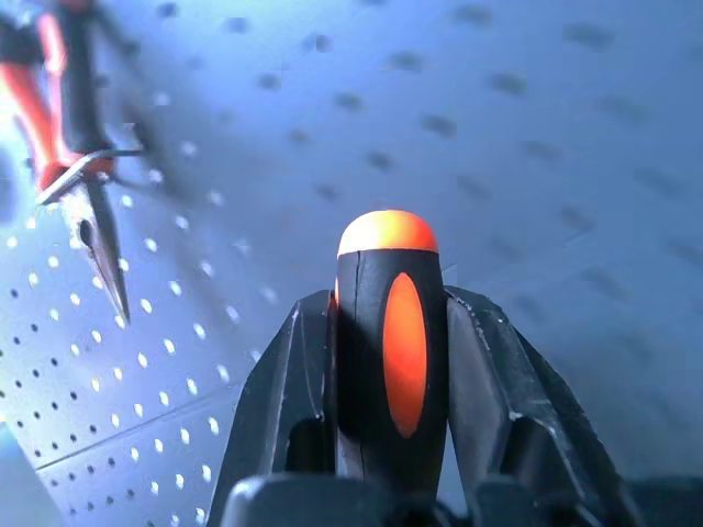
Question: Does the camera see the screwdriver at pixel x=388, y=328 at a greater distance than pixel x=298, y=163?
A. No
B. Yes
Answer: A

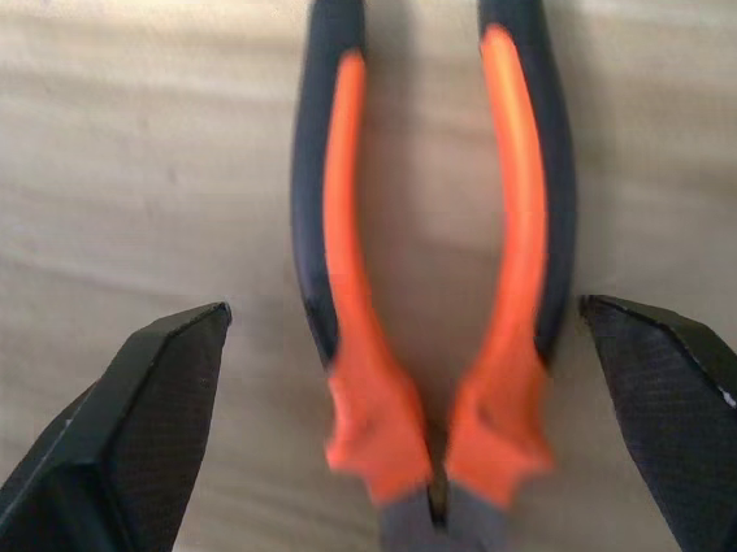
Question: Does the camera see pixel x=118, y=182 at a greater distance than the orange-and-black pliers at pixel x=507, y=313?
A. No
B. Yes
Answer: B

